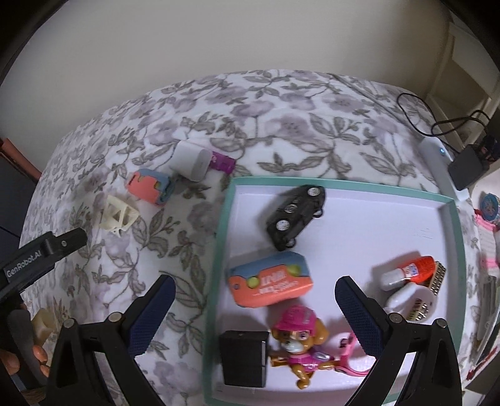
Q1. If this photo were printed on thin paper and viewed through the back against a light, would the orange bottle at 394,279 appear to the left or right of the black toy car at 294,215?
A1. Left.

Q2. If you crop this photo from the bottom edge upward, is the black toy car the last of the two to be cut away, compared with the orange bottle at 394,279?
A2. Yes.

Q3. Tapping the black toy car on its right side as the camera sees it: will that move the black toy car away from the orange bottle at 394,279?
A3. Yes.

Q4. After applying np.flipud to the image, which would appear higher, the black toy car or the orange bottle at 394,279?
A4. The orange bottle.

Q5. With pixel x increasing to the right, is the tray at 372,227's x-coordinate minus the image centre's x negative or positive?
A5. Positive.

